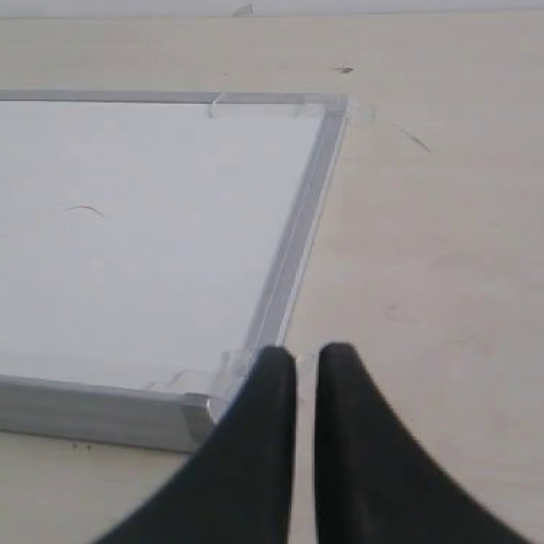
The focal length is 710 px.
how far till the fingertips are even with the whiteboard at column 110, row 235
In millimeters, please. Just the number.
262
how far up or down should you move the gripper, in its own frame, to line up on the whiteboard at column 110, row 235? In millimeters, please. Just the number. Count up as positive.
-80
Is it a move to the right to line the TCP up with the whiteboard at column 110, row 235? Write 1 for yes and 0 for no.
0
